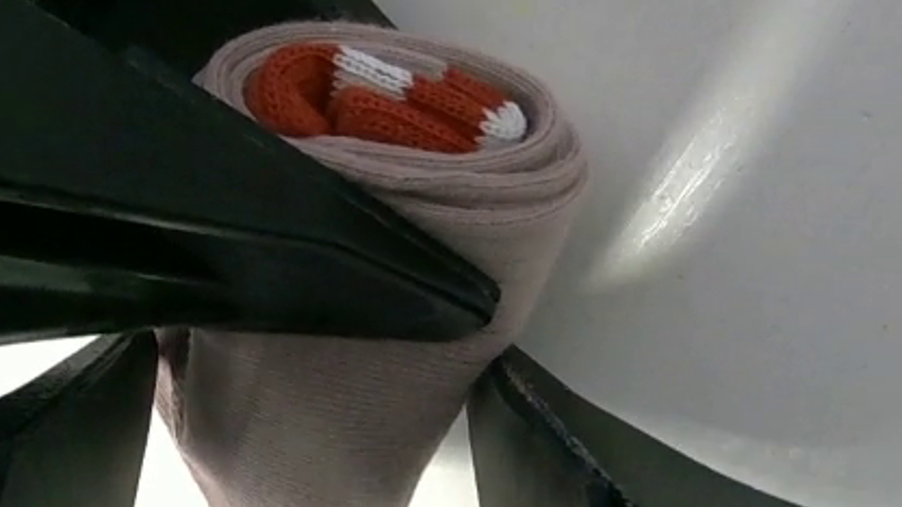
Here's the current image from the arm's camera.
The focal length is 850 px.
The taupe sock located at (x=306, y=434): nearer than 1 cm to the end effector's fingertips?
No

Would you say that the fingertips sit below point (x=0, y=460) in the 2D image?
No

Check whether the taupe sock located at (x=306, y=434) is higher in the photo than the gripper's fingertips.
No

